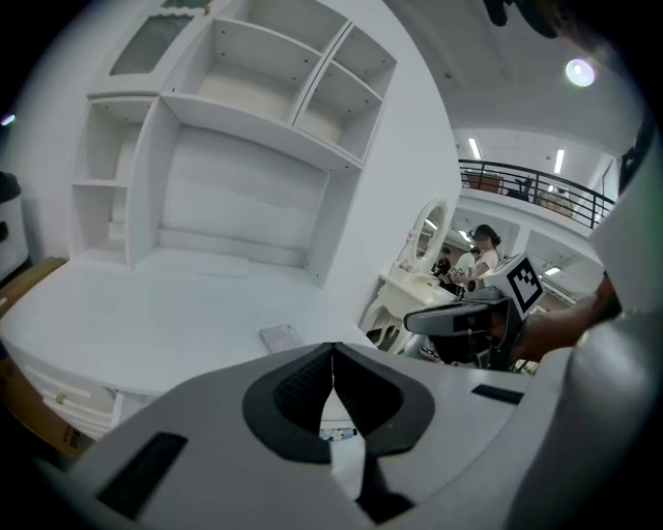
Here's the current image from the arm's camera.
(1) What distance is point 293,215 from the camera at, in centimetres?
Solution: 72.3
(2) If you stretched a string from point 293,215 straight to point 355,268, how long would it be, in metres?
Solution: 0.567
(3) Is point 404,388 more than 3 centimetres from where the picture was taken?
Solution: yes
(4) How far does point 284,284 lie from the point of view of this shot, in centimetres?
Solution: 59.4
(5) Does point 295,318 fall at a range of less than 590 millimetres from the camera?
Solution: yes
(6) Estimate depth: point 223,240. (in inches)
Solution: 23.4
